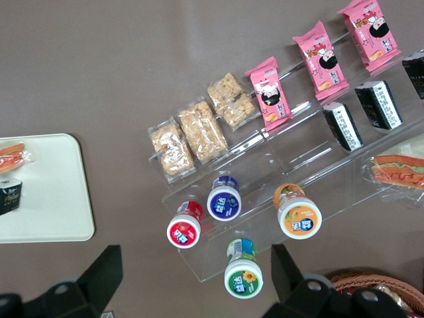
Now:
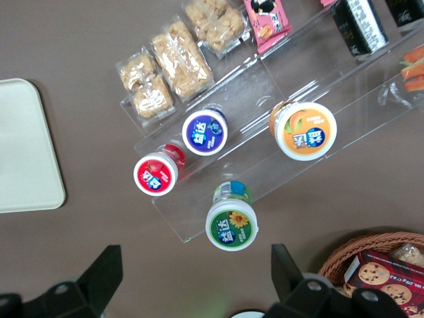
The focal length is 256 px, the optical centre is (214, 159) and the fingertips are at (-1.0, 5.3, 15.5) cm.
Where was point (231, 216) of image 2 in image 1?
[244, 274]
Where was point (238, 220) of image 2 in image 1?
[249, 277]
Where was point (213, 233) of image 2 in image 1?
[230, 285]
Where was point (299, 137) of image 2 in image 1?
[295, 224]
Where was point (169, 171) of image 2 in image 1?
[195, 231]
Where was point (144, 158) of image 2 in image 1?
[176, 219]
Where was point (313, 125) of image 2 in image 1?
[305, 216]
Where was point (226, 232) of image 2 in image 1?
[240, 285]
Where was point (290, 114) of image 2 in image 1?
[289, 209]
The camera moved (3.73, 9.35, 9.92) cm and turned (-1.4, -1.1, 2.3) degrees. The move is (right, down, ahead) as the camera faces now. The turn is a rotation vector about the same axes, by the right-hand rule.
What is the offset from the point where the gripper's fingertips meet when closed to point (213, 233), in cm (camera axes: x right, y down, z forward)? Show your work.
In image 1: (230, 285)
Lens distortion: small
Corrected for the turn = (230, 285) rotated by (1.4, 1.1, -2.3) degrees = (240, 277)
Shift in y = 277 − 233 = 44 px
Pixels from centre = 277 − 159 = 118 px
Depth = (focal length × move down − pixels from centre × move ahead) ÷ shift = (256 × 9.35 − 118 × 9.92) ÷ 44 = (2393.6 − 1170.56) ÷ 44 = 1223.04 ÷ 44 = 27.8 cm
Right of the camera = (x − centre x) × depth ÷ focal length = (213 − 214) × 27.8 ÷ 256 = -0.1 cm
Down from the camera = (y − centre y) × depth ÷ focal length = (233 − 159) × 27.8 ÷ 256 = 8.0 cm
Offset = (right, down, depth) − fingertips = (-0.1, 8.0, 27.8) − (-1.0, 5.3, 15.5) = (0.9, 2.7, 12.3) cm
Between the fingers? no
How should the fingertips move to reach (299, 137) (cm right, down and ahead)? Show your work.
In image 1: (295, 224)
Lens distortion: small
Corrected for the turn = (295, 224) rotated by (1.4, 1.1, -2.3) degrees = (302, 214)
Shift in y = 214 − 137 = 77 px
Pixels from centre = 214 − 159 = 55 px
Depth = (focal length × move down − pixels from centre × move ahead) ÷ shift = (256 × 9.35 − 55 × 9.92) ÷ 77 = (2393.6 − 545.6) ÷ 77 = 1848 ÷ 77 = 24.0 cm
Right of the camera = (x − centre x) × depth ÷ focal length = (299 − 214) × 24.0 ÷ 256 = 8.0 cm
Down from the camera = (y − centre y) × depth ÷ focal length = (137 − 159) × 24.0 ÷ 256 = -2.1 cm
Offset = (right, down, depth) − fingertips = (8.0, -2.1, 24.0) − (-1.0, 5.3, 15.5) = (9.0, -7.4, 8.5) cm
Between the fingers? no
